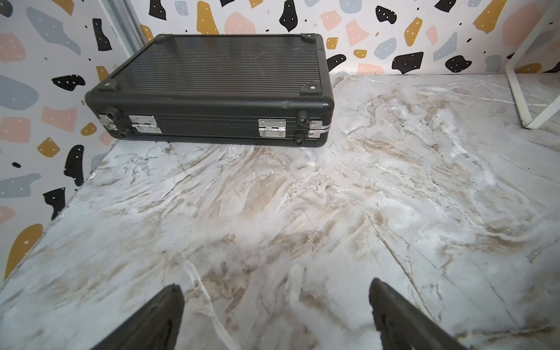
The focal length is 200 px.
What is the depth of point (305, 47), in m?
0.304
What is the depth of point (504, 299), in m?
0.153
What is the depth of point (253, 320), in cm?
14.8
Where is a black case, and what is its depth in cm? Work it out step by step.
Pixel: (213, 89)
Edges: (101, 81), (331, 91)
Apparent span = sqrt((331 - 101)^2 + (91 - 81)^2) = 230 px
Physical span: about 28.7 cm
Depth = focal length * physical span / apparent span = 200 * 28.7 / 230 = 25.0 cm
